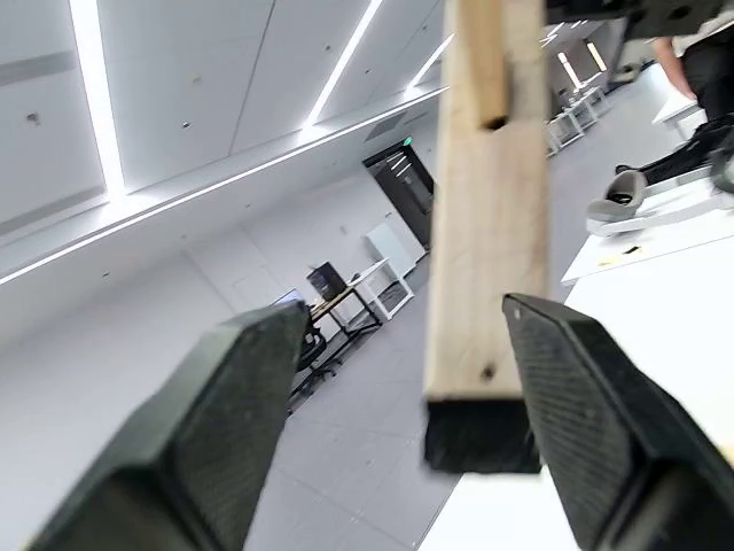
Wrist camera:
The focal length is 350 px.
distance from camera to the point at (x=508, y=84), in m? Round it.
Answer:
0.13
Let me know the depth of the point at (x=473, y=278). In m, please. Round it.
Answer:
0.12
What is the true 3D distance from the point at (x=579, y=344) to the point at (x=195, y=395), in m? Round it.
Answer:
0.07
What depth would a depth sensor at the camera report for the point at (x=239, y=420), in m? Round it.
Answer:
0.06
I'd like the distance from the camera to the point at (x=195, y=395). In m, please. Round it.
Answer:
0.06
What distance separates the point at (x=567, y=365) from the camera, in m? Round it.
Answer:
0.07
